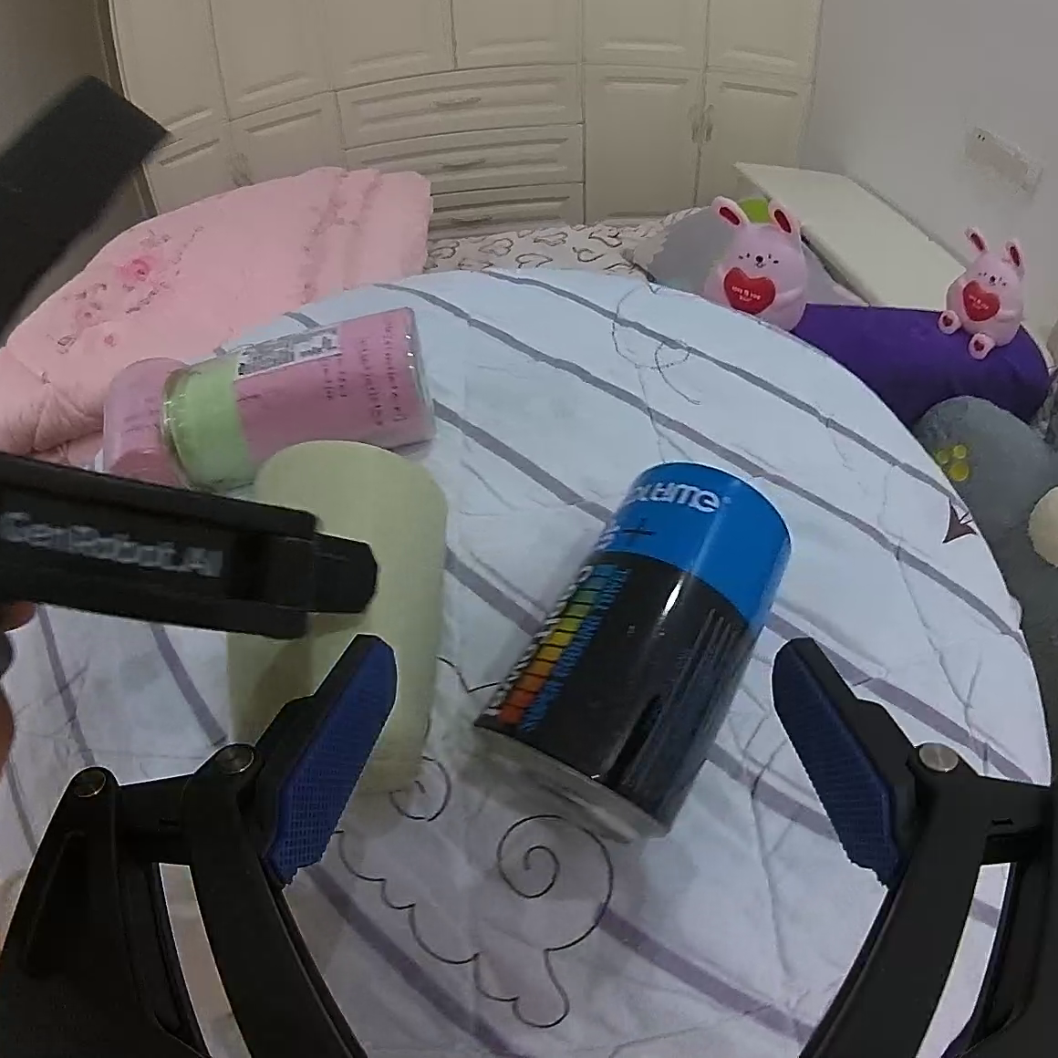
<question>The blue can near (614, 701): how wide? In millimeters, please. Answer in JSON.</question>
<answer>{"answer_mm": 58}</answer>
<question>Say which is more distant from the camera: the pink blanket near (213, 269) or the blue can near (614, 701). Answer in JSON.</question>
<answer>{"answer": "pink blanket"}</answer>
